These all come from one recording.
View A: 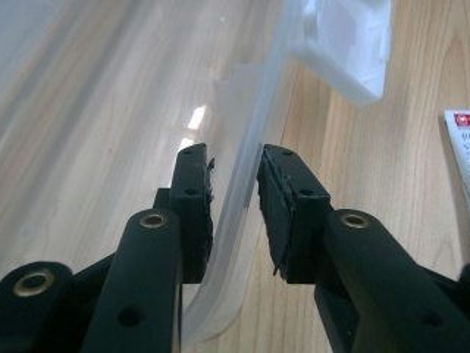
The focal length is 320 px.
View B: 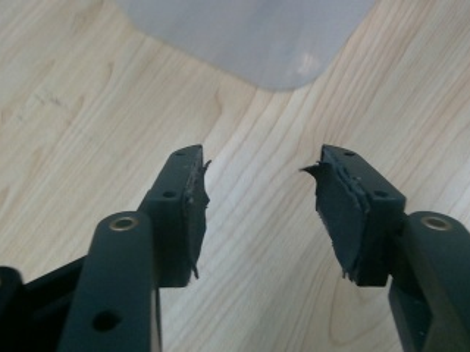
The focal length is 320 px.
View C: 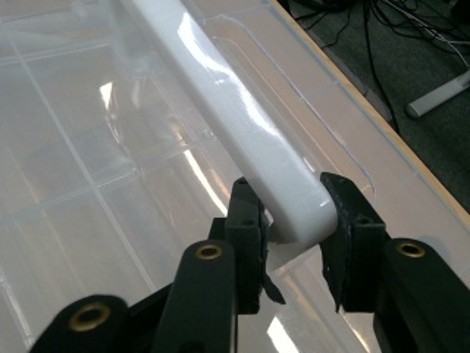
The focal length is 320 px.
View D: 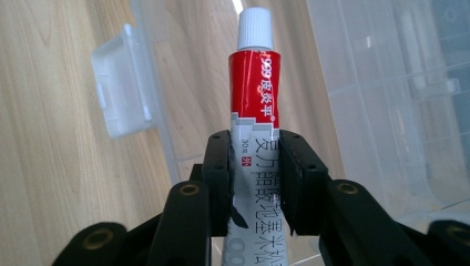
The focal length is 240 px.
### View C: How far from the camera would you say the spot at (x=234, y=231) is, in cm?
7.7 cm

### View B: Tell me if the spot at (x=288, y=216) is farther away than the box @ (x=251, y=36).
no

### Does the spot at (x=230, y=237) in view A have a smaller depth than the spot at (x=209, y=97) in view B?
yes

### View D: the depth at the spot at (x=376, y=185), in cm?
30.2 cm

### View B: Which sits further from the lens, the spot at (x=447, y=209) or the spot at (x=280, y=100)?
the spot at (x=280, y=100)

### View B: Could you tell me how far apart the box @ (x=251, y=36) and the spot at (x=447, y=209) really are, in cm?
15.2 cm

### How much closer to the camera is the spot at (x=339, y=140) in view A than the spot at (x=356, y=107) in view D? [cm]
9.6 cm

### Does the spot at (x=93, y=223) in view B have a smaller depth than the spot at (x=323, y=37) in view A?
no

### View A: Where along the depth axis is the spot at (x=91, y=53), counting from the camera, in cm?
26.9 cm

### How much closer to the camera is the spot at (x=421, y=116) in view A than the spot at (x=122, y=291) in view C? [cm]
5.7 cm

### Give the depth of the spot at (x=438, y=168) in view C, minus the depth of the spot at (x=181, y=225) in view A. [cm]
111.7 cm

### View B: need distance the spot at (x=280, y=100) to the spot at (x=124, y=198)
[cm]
10.9 cm

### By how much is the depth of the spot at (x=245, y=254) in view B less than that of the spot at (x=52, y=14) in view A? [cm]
14.5 cm

